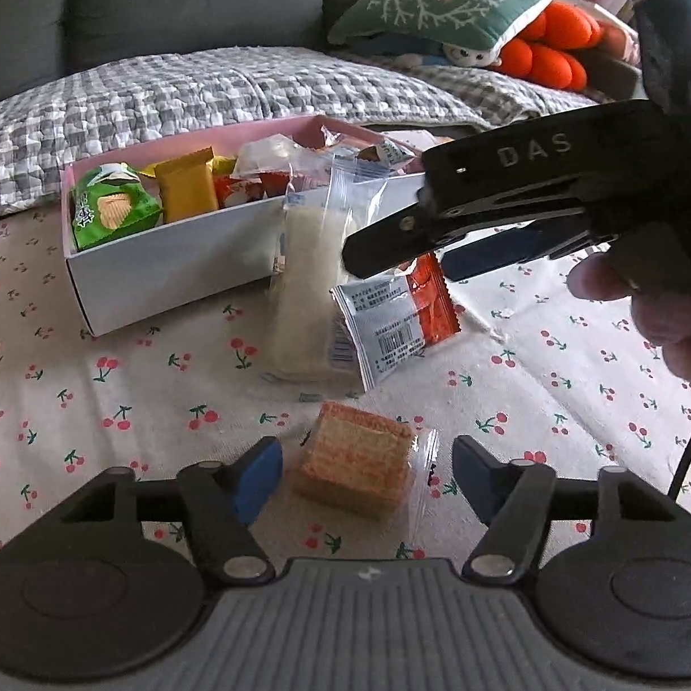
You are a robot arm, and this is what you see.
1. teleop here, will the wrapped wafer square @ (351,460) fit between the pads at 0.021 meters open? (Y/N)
N
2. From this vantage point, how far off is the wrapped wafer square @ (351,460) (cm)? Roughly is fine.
About 14 centimeters from the camera.
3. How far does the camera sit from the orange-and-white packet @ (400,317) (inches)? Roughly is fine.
Maybe 8 inches.
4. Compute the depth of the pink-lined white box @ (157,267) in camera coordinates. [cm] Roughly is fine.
Roughly 18 centimeters.
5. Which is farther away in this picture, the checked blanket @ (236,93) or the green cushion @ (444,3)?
That would be the green cushion.
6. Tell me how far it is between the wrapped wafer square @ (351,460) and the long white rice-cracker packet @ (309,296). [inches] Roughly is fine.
Around 3 inches, point to point.
